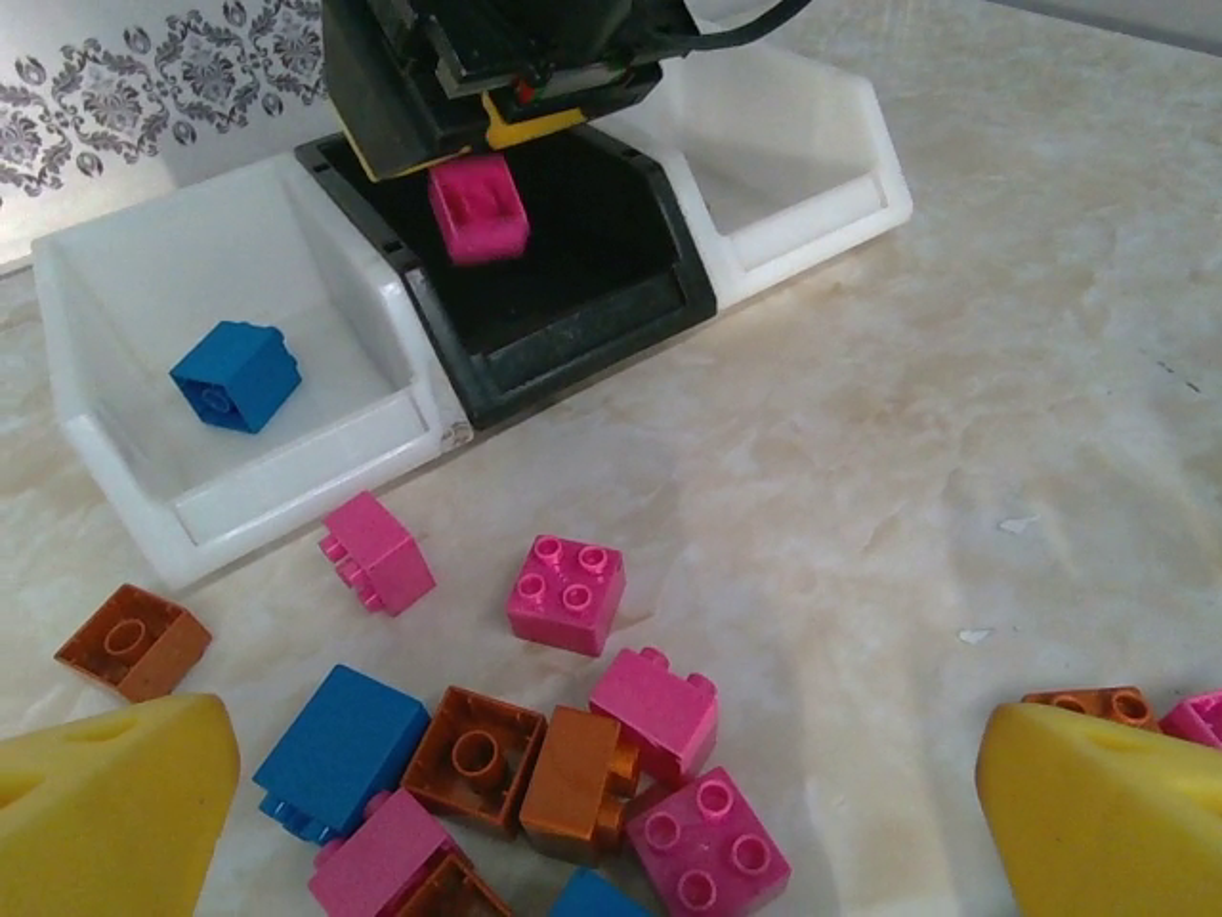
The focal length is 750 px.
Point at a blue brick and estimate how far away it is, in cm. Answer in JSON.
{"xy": [346, 749], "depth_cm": 20.7}
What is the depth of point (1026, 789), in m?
0.085
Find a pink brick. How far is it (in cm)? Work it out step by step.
Location: (375, 554)
Edge pixels: (343, 507), (409, 606)
Size in pixels = √((409 − 343)² + (606 − 507)²) = 119 px
True size ≈ 4.2 cm
Depth = focal length × true size ÷ size in pixels = 750 × 4.2 ÷ 119 = 26.5 cm
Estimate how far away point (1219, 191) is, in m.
0.399
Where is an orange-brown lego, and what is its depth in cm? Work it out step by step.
Location: (142, 640)
Edge pixels: (92, 617), (187, 671)
Size in pixels = √((187 − 92)² + (671 − 617)²) = 109 px
True size ≈ 3.7 cm
Depth = focal length × true size ÷ size in pixels = 750 × 3.7 ÷ 109 = 25.5 cm
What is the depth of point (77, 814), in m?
0.068
